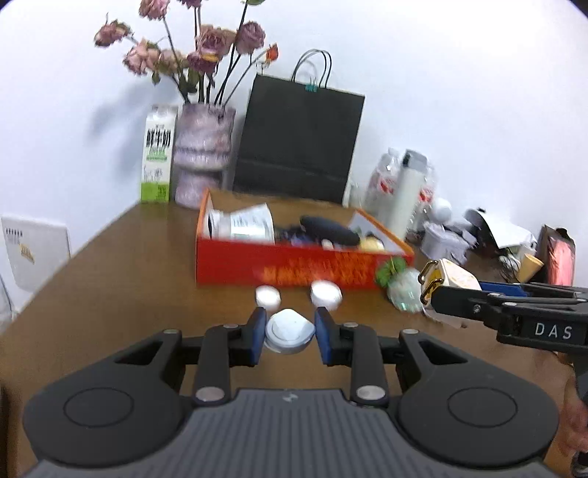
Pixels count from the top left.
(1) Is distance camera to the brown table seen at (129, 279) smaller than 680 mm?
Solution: Yes.
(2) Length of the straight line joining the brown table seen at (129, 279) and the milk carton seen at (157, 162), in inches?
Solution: 13.9 in or so.
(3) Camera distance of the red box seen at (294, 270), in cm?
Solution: I'd say 36.0 cm.
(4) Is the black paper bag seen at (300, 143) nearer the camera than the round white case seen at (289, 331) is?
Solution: No.
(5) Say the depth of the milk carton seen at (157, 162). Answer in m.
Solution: 0.558 m or so.
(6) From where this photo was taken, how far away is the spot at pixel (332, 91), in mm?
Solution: 532 mm or so.
